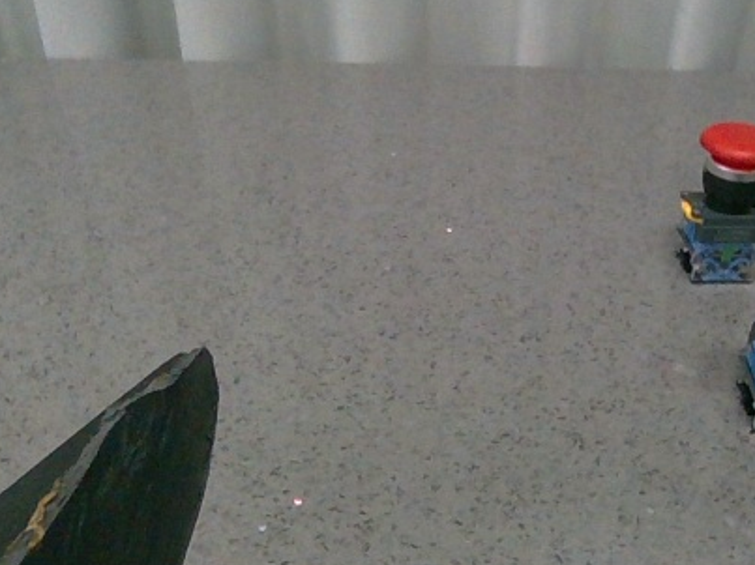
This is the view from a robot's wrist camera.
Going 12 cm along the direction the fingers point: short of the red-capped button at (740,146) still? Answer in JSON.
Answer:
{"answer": true}
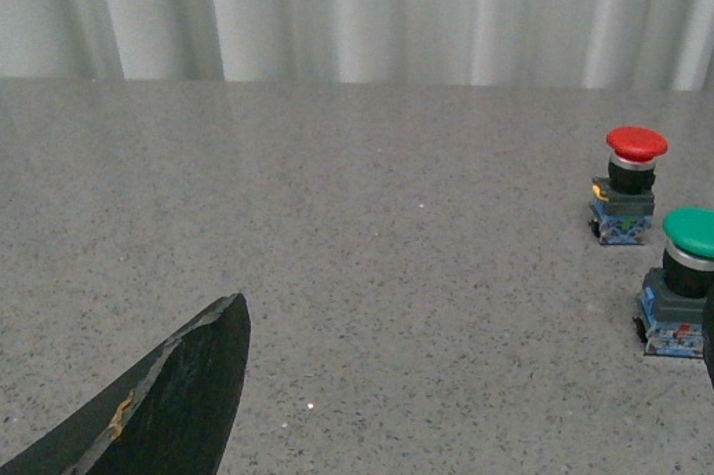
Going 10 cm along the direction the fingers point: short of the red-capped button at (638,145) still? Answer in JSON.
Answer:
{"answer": true}
